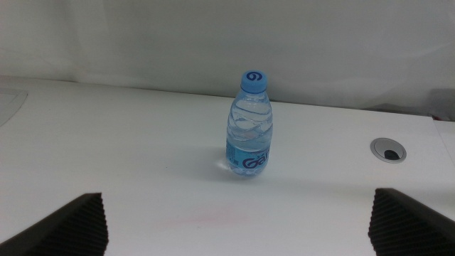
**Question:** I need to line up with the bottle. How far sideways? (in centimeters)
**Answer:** 2.3cm right

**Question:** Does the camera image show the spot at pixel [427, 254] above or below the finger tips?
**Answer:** below

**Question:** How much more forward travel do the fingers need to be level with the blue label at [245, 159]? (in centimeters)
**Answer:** 31.4cm

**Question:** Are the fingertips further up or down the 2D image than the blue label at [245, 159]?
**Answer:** down

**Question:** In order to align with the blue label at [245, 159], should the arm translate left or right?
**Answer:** right

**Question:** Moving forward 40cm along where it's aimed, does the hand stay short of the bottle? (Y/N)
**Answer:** N

